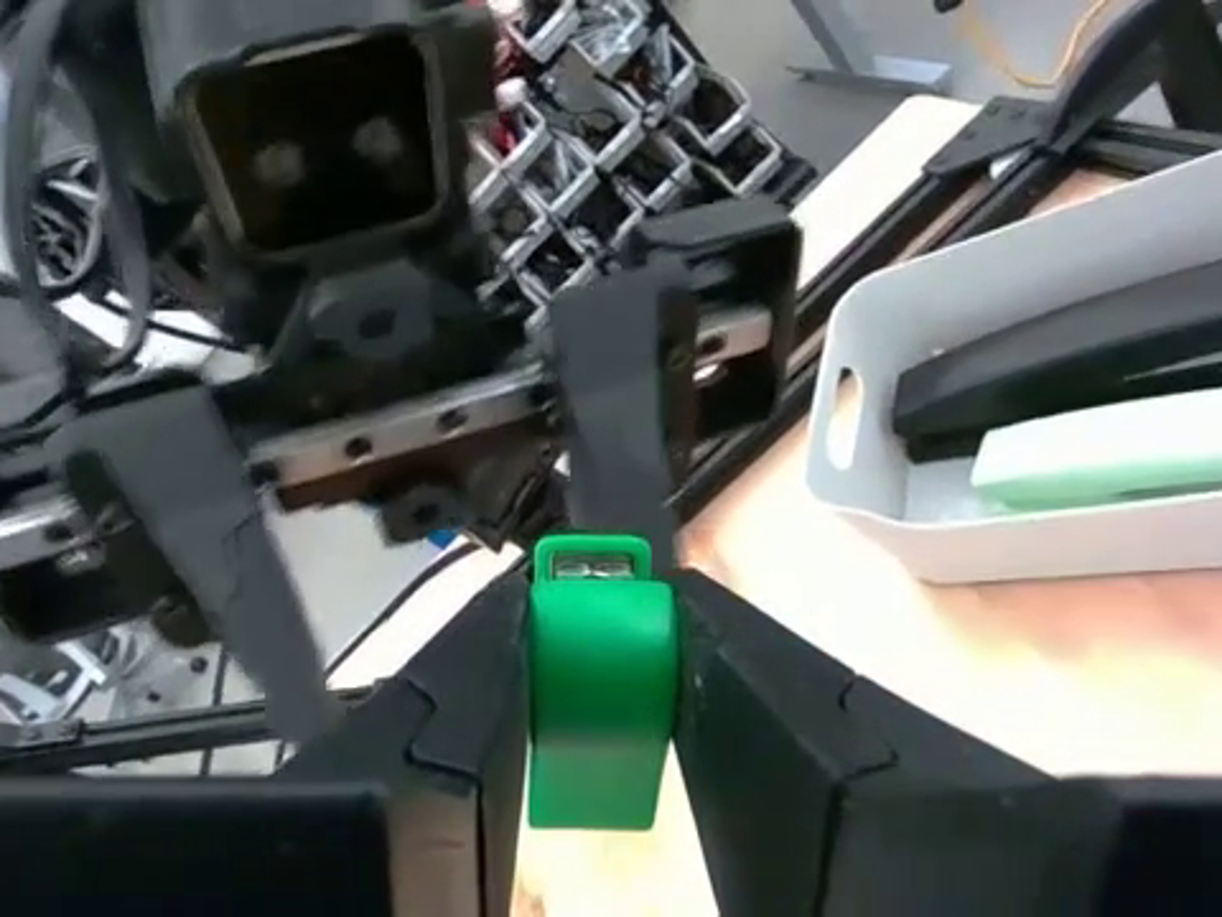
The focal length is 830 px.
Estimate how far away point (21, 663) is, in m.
3.147
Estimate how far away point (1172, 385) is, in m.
0.322
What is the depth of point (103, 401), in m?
0.151
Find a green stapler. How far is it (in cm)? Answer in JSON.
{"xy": [602, 668], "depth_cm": 9.3}
